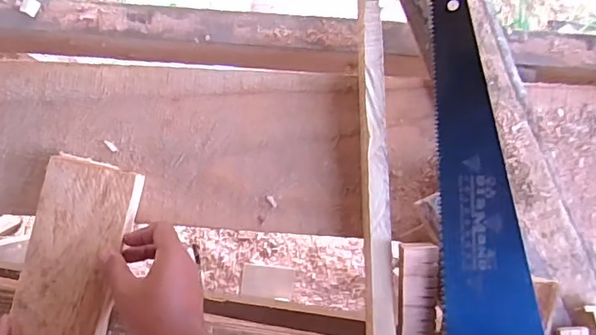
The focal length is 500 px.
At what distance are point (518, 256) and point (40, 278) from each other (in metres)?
0.449

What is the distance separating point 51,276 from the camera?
0.469 m

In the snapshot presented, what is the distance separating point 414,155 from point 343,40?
15.0 cm

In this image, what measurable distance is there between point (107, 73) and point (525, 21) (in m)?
1.730

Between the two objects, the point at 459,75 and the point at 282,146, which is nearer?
the point at 459,75

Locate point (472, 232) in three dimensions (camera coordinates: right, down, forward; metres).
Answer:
(0.151, 0.058, 0.454)

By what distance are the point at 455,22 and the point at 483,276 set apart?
0.733 ft

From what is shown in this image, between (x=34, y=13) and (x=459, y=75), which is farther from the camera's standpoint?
(x=34, y=13)

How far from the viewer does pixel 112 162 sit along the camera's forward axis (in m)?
0.514

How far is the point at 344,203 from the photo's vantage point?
525mm

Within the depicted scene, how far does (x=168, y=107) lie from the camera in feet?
1.704

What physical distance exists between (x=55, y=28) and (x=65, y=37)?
1.4cm

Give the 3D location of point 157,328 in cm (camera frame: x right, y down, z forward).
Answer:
(-11.7, 13.3, 39.4)

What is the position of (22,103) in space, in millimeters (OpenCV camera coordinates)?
(-300, -70, 512)

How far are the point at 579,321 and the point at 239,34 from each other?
442 millimetres

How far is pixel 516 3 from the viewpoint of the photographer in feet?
6.416

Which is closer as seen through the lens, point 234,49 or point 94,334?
point 94,334

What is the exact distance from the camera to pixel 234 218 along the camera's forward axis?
520 mm

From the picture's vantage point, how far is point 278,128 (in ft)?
1.710

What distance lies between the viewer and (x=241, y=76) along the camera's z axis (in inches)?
20.58

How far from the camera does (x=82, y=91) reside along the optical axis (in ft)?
1.690
